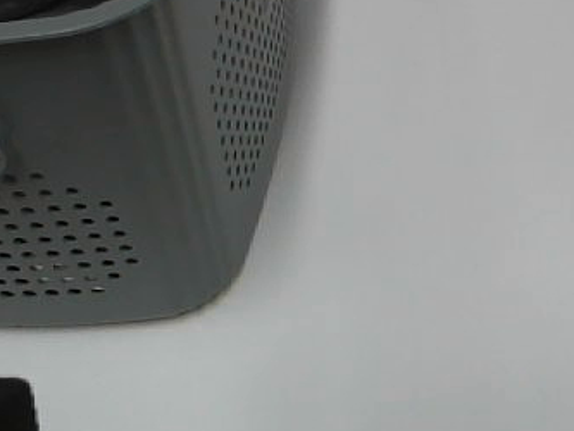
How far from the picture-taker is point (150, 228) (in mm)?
370

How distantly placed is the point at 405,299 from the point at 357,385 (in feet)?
0.175

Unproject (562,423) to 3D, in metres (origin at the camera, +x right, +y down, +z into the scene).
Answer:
(0.123, 0.093, 0.371)

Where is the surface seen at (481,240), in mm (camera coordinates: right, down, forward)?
(103, 13, 441)

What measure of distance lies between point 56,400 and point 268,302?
107 millimetres

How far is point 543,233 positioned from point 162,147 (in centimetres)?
21.3

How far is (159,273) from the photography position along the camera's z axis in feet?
1.299

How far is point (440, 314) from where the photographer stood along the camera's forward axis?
1.359 feet

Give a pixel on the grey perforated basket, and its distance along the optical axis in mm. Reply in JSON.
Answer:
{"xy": [90, 181], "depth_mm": 345}

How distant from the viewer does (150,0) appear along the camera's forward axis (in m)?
0.290

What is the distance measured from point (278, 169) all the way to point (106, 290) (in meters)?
0.130

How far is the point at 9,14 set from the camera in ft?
1.395

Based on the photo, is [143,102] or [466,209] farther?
[466,209]

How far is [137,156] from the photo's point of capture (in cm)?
33.7

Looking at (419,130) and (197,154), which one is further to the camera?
(419,130)

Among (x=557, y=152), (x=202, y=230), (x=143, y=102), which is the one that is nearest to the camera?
(x=143, y=102)

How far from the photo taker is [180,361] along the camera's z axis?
1.361 feet

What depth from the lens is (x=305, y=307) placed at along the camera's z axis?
16.78 inches
